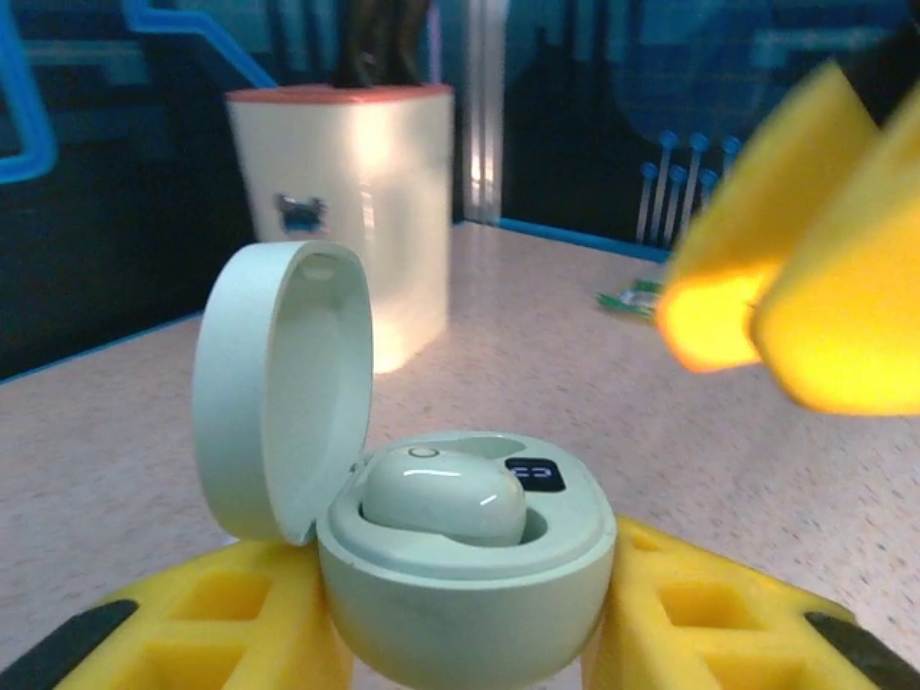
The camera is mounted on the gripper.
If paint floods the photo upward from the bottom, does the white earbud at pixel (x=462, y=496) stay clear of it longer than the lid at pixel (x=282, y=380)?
No.
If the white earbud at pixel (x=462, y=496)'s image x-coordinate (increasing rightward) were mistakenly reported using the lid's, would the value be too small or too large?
Too small.
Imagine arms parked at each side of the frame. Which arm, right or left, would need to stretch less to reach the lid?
Left.
